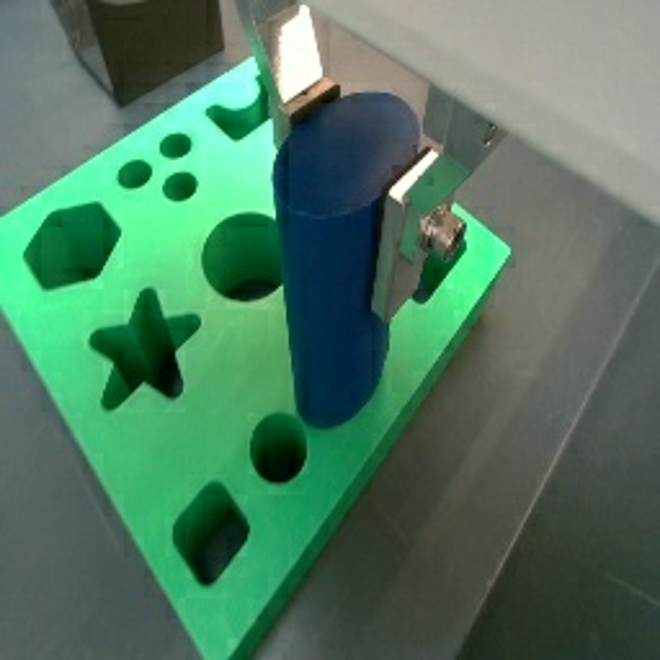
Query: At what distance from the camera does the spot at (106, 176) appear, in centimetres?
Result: 26.0 cm
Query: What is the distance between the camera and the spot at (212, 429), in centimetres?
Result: 19.1 cm
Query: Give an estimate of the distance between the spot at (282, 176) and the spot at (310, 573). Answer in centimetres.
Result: 16.0 cm
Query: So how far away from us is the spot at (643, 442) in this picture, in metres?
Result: 0.192 m
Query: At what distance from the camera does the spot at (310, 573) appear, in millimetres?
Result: 212 mm
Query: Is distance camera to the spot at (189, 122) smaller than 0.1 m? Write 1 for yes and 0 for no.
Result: 0
